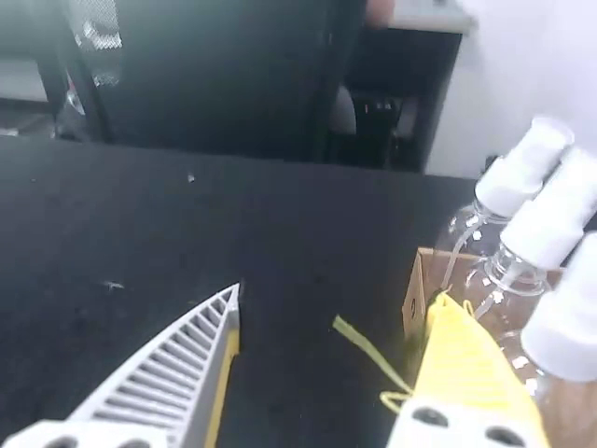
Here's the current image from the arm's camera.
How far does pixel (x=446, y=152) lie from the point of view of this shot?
66.8 in
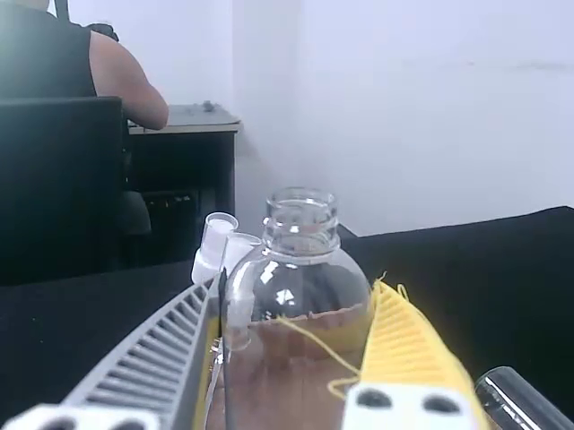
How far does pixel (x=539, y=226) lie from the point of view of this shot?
25.8 in
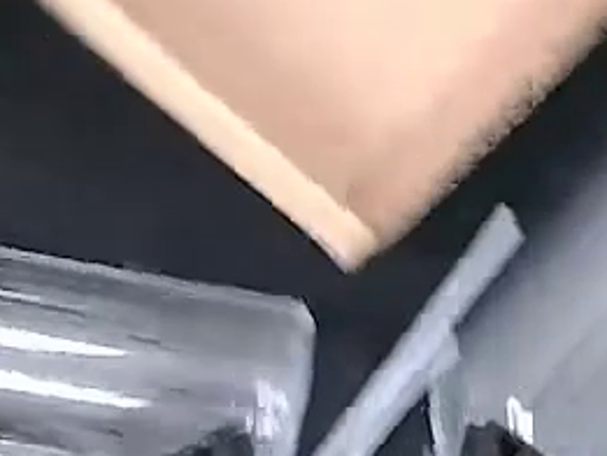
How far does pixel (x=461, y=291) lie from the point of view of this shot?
8.9 in
